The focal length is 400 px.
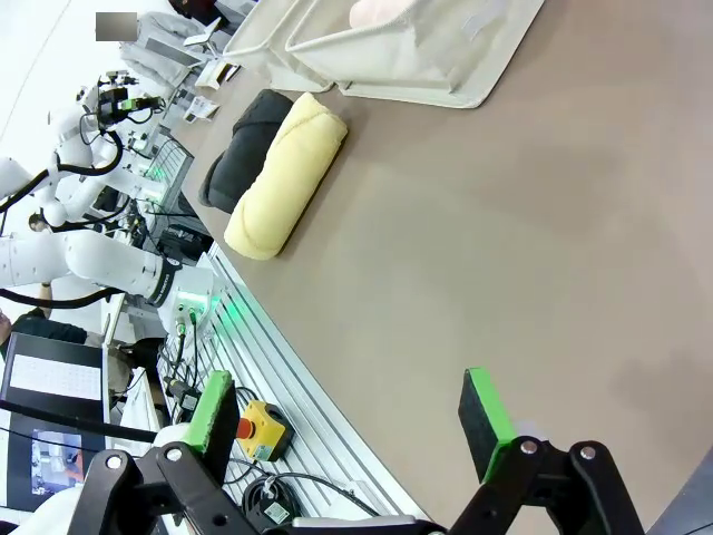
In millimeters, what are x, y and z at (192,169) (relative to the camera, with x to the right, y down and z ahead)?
(-453, -289, 1017)

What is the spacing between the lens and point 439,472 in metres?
0.282

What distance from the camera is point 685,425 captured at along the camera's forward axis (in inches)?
6.73

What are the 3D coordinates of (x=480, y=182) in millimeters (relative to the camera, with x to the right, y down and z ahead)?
(109, -83, 340)

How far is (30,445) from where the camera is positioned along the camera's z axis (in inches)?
29.35

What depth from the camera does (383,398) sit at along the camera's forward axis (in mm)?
344

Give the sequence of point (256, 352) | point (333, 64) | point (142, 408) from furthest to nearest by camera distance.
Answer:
point (142, 408) → point (256, 352) → point (333, 64)

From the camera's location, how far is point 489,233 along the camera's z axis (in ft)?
1.044

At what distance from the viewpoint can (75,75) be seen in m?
3.496

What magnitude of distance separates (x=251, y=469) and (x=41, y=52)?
204.19 inches

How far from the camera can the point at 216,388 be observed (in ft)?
0.385

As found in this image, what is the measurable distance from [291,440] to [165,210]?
165.4cm

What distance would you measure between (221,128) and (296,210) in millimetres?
586

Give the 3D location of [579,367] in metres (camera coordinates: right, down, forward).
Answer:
(0.147, 0.061, 0.235)

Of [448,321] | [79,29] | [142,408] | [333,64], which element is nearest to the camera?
[448,321]

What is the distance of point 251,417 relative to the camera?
633mm

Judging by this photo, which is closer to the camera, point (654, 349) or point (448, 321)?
point (654, 349)

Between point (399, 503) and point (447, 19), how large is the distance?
533 millimetres

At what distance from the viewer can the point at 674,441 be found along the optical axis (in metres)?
0.173

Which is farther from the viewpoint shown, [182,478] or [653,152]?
[653,152]

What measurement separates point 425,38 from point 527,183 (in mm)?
154

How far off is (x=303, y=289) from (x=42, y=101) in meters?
5.022

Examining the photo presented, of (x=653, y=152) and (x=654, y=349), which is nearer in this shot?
(x=654, y=349)
